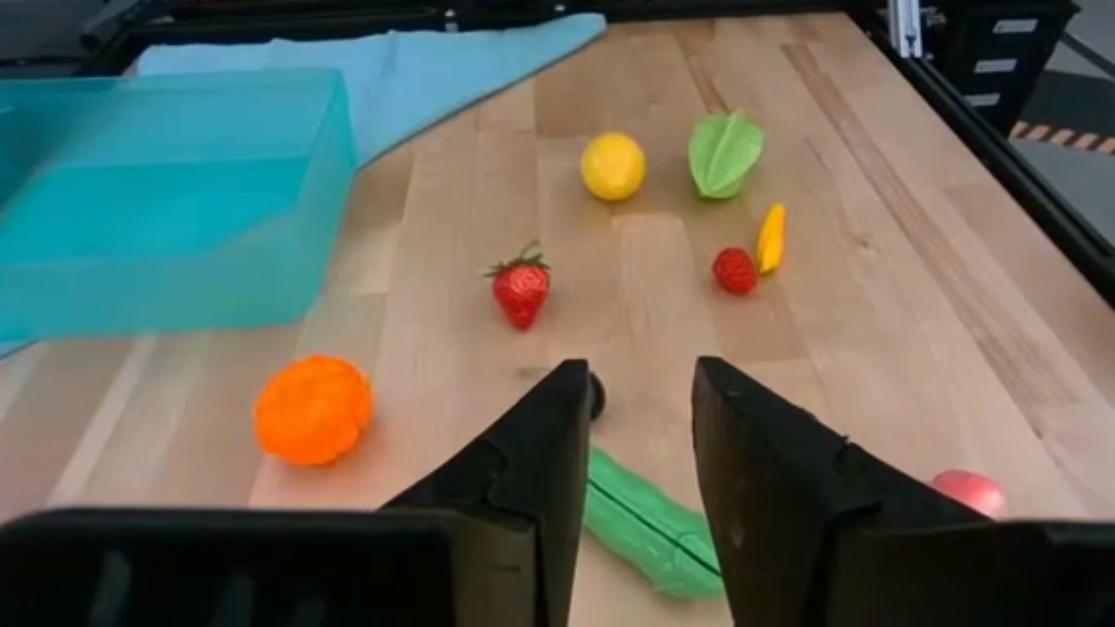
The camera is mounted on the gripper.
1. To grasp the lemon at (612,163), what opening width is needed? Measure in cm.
4.0 cm, roughly.
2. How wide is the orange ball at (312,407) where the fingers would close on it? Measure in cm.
I'd estimate 5.0 cm.
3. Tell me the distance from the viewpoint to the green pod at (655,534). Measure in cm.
Estimated at 24.8 cm.
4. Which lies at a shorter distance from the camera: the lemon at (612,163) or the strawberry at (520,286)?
The strawberry.
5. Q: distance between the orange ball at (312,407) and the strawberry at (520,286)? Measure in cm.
I get 12.0 cm.
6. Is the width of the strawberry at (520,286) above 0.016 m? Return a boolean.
True
